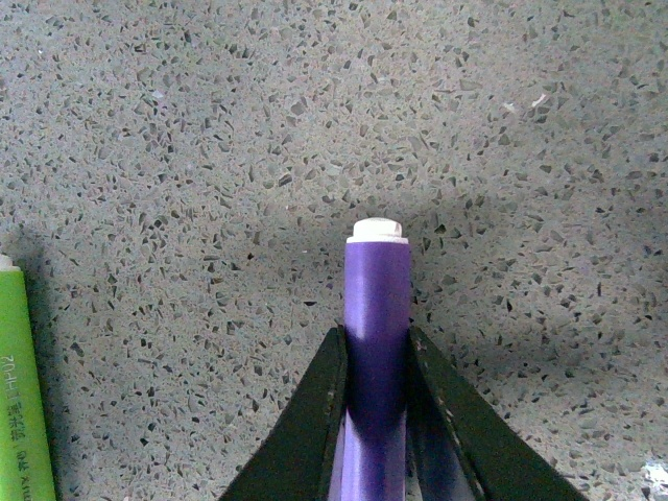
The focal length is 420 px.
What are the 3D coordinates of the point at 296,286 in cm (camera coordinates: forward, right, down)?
(10.8, -0.9, 0.8)

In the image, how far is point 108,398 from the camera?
0.12m

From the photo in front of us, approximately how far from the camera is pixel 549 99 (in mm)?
99

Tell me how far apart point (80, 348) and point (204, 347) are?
3.8 centimetres

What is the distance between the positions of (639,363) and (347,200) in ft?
0.26

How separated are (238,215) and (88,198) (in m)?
0.05

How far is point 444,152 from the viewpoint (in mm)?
103

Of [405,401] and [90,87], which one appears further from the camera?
[90,87]

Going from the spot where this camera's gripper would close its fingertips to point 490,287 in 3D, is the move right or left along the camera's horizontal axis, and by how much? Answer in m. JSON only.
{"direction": "right", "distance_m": 0.029}

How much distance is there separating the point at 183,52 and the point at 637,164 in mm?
120

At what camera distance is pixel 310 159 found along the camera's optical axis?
0.355ft

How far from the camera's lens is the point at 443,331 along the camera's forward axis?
0.10 m

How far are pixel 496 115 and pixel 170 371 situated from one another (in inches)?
4.23

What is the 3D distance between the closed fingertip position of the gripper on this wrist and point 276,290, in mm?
28

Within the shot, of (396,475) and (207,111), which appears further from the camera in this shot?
(207,111)

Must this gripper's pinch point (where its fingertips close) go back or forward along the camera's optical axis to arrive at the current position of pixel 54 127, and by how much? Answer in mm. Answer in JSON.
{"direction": "forward", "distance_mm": 20}

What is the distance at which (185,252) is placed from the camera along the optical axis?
0.11 meters

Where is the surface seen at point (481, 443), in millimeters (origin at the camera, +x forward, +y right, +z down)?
(63, 23, 28)

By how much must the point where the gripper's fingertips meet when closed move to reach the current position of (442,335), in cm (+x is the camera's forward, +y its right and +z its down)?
(0.1, 1.8, -0.2)

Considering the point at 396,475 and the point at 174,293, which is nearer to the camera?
the point at 396,475

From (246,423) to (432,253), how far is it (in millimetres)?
65

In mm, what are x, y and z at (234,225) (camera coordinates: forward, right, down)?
(111, -26, -8)

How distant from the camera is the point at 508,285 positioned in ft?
0.33

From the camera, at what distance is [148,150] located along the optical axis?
0.380 feet

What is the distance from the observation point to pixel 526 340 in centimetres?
10.0
